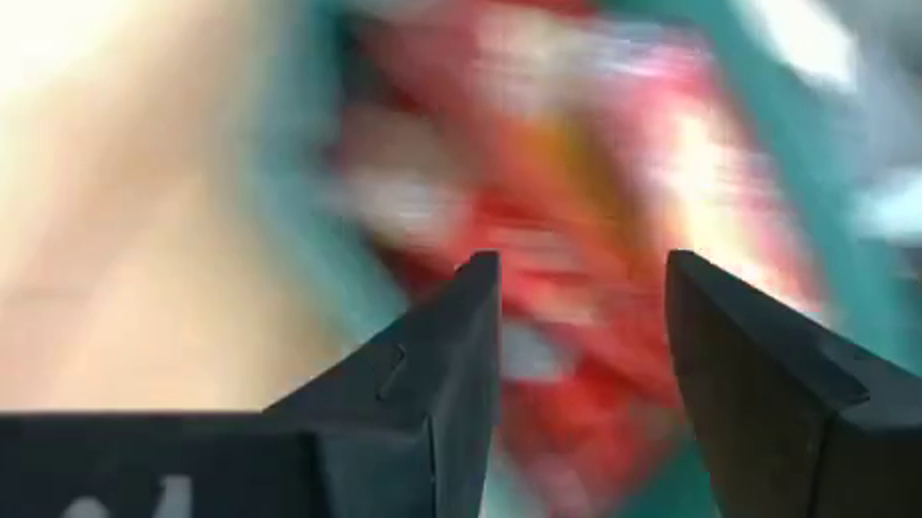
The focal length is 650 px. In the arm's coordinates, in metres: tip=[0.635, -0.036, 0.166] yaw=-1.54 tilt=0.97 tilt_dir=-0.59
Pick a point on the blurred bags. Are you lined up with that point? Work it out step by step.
Blurred bags: at (555, 161)
Where the gripper would land, going straight down: (261, 348)
Gap right in the image: about 0.049 m
Gap up in the image: about 0.053 m
Image right, in the arm's axes = (cos(yaw), sin(yaw)) = (cos(-1.54), sin(-1.54)) = (0.031, -1.000)
Image up, in the arm's axes = (-sin(yaw), cos(yaw)) = (1.000, 0.031)
Move = gap right * image right + gap up * image up = 0.049 * (0.031, -1.000) + 0.053 * (1.000, 0.031) = (0.055, -0.047) m
New position = tip + move = (0.635, -0.036) + (0.055, -0.047) = (0.690, -0.083) m
Distance to move = sqrt(0.055^2 + (-0.047)^2) = 0.072 m
Lined up (within 0.02 m)? 0.072 >= 0.02, so no
